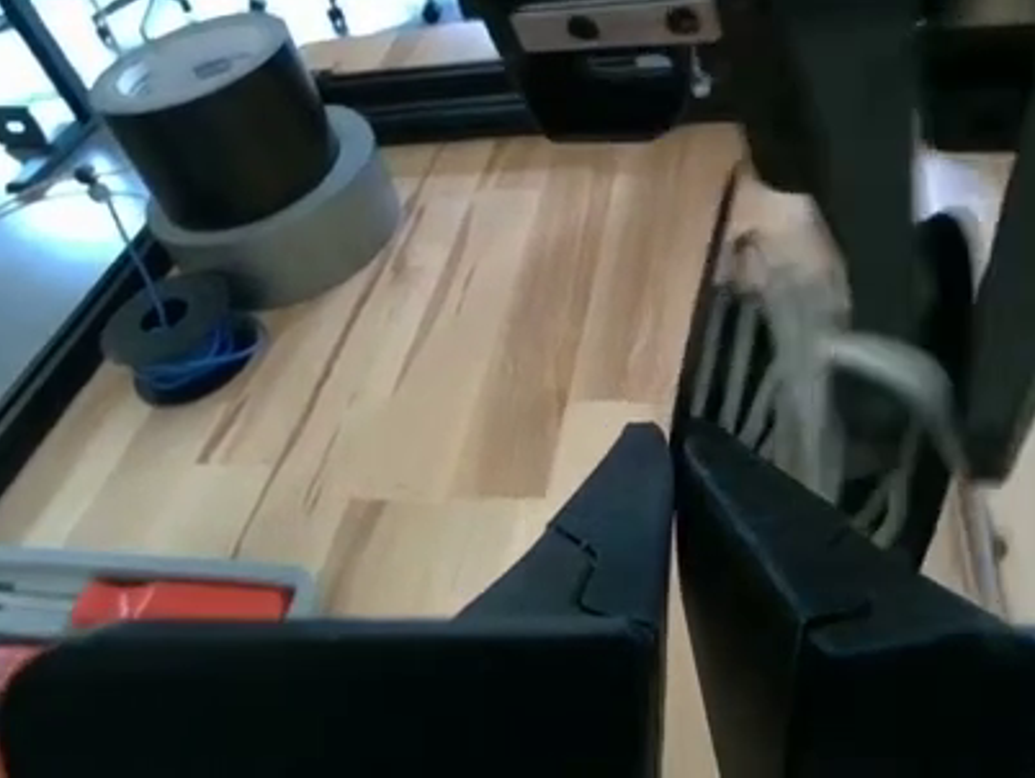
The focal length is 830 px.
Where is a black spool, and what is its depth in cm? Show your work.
Location: (209, 106)
Endpoints: (135, 166), (310, 78)
Span in pixels = sqrt((310 - 135)^2 + (166 - 78)^2) = 196 px
Actual span: about 10.1 cm
Distance = focal length * actual span / span in pixels = 830 * 10.1 / 196 = 42.8 cm
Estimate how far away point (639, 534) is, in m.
0.072
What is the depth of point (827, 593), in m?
0.061
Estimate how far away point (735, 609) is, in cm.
7.1
